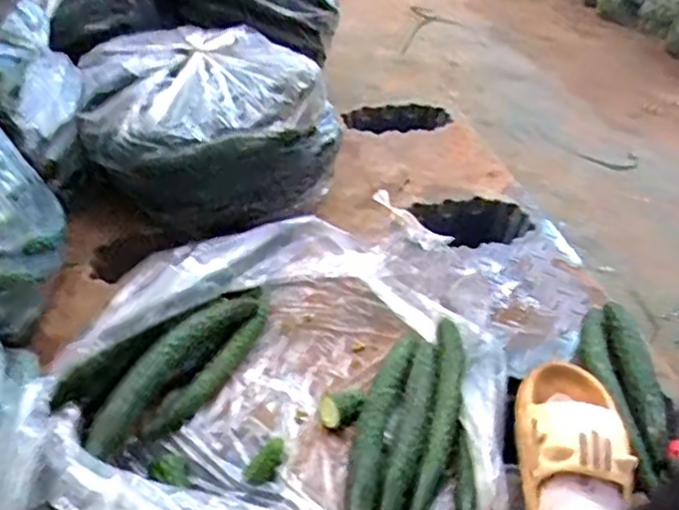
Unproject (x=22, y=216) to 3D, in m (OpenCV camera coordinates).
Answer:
(-0.389, -0.047, 0.814)

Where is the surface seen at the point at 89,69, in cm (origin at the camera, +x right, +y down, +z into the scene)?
(-44.5, -33.0, 118.0)

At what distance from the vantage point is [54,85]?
3.581ft

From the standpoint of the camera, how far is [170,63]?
1.127 meters

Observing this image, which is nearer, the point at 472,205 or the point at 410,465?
the point at 410,465

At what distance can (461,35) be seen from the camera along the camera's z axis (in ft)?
6.930

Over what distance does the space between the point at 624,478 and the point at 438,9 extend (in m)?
2.056

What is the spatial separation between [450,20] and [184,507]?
1.933 meters

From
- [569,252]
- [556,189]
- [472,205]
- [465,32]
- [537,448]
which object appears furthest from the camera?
[465,32]

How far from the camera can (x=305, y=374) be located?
84.3 cm

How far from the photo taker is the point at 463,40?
207.9 cm

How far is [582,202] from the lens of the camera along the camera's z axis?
4.731ft

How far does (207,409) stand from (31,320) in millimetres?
278

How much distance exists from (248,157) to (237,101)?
9.2cm

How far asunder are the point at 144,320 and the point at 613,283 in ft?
2.745

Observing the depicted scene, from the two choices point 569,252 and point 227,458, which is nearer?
point 227,458

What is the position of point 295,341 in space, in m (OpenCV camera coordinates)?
(-0.060, 0.117, 0.902)

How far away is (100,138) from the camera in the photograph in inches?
40.78

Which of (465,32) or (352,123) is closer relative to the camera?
(352,123)

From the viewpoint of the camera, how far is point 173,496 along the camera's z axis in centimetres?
64.4

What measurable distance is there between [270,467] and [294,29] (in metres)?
0.954

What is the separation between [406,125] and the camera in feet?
4.791

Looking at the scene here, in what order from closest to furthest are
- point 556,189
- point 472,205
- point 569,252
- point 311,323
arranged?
point 311,323
point 569,252
point 472,205
point 556,189
